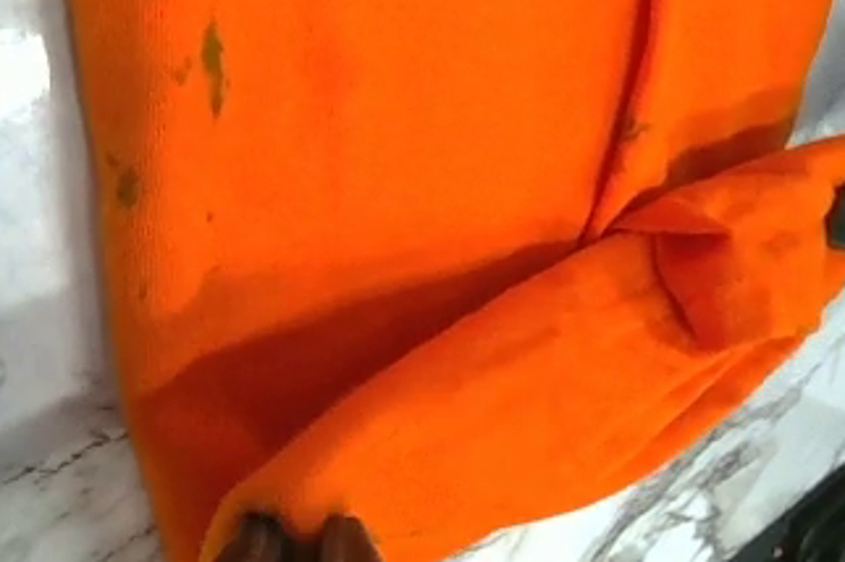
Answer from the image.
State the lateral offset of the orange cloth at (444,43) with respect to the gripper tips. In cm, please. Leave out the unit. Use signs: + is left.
-2.2
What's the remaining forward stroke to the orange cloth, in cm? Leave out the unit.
7.0
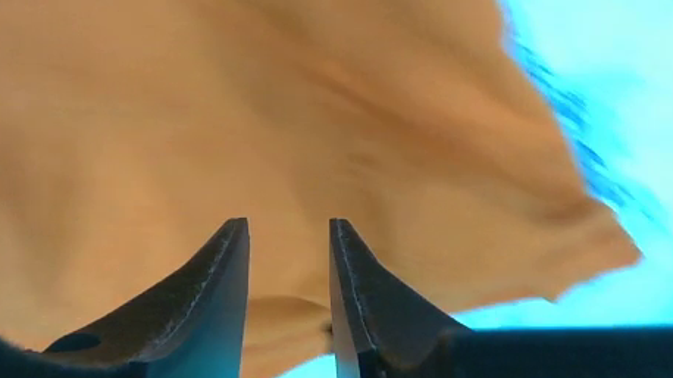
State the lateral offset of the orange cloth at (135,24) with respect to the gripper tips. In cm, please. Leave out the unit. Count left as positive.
4.6
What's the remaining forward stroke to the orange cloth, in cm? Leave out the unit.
6.0
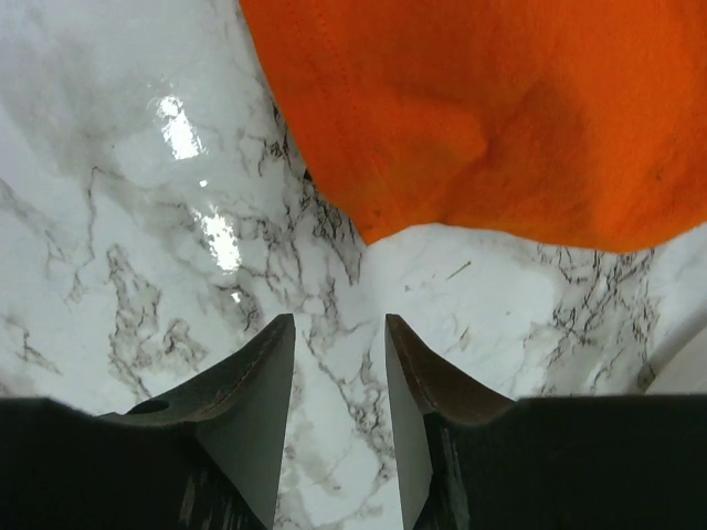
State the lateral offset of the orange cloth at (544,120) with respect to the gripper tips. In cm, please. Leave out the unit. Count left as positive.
-5.7
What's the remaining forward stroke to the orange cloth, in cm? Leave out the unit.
2.3
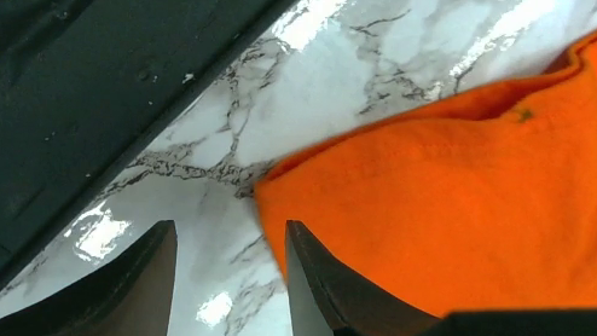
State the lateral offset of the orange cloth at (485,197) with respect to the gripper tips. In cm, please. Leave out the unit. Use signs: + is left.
-10.1
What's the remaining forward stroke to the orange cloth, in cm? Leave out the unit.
3.1
